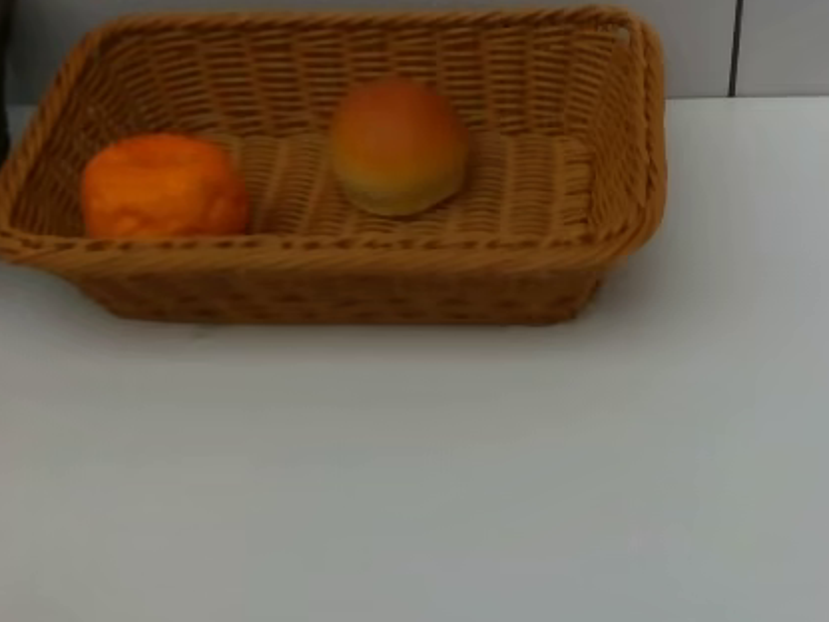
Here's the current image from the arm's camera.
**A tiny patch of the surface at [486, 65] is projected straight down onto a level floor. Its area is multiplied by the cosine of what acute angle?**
80 degrees.

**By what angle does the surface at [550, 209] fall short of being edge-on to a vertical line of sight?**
89 degrees.

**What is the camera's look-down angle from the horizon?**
41 degrees.

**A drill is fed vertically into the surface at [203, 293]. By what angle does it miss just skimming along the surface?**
24 degrees.

